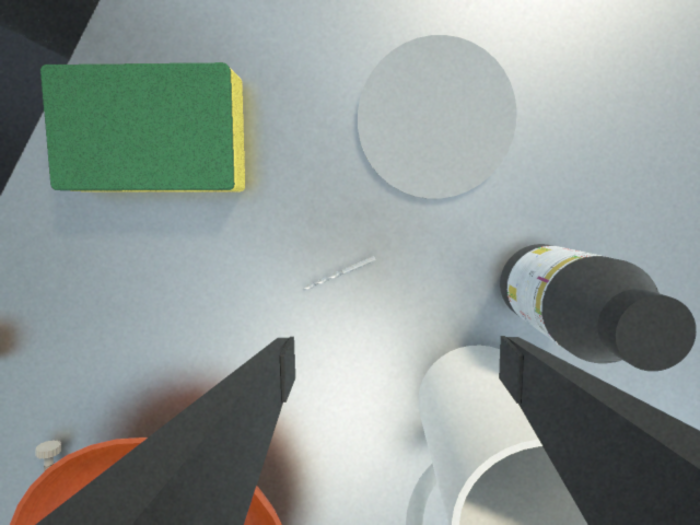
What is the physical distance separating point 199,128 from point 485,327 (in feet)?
0.697

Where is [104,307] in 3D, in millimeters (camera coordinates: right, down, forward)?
(-164, 30, 290)

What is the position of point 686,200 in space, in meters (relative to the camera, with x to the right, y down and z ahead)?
(0.207, -0.038, 0.267)

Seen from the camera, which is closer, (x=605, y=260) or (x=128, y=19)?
(x=605, y=260)

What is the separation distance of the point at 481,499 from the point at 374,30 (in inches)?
11.02

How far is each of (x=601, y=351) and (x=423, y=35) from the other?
200mm

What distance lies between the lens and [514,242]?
0.274 metres

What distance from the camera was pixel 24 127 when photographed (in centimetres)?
101.4

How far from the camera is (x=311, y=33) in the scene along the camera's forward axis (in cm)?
26.3

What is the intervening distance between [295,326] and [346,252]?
0.060 m

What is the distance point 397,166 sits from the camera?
0.267 m

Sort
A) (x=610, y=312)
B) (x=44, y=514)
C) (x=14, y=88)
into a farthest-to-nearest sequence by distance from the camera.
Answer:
(x=14, y=88) > (x=44, y=514) > (x=610, y=312)

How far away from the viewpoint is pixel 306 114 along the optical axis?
10.58 inches

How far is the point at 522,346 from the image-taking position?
145 millimetres

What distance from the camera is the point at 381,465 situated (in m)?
0.297

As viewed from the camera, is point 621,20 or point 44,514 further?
point 44,514

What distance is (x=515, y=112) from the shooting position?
10.24 inches
